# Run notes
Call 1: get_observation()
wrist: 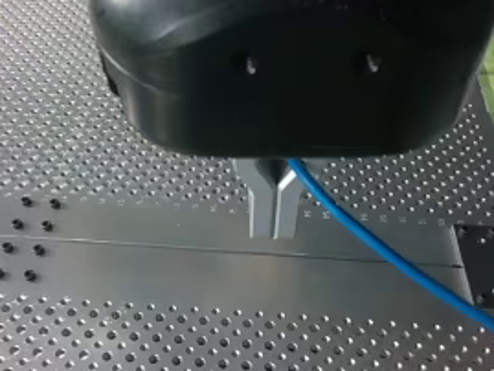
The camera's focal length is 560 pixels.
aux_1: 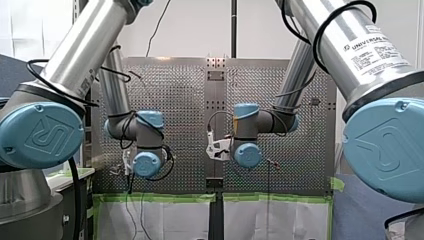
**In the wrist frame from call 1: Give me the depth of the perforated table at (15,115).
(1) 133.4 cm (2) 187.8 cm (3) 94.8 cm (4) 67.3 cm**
4

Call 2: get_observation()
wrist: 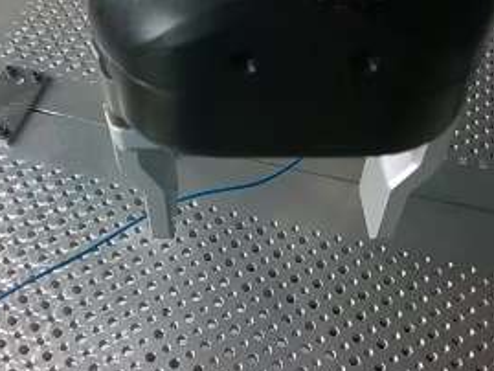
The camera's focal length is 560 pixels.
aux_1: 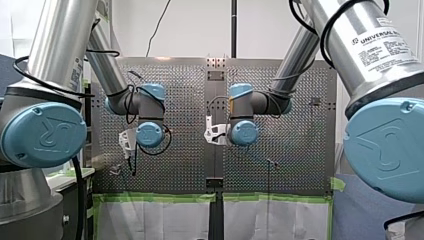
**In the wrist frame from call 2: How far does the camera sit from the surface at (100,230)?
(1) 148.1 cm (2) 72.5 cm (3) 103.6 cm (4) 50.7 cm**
4

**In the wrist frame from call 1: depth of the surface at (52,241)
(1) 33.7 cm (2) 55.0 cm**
2

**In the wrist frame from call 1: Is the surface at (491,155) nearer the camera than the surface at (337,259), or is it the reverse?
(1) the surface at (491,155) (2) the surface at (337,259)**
2

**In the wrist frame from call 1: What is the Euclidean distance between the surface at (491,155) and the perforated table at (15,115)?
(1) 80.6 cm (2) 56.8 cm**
2

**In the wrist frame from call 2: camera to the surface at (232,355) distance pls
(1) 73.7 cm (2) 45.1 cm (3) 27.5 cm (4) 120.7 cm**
2

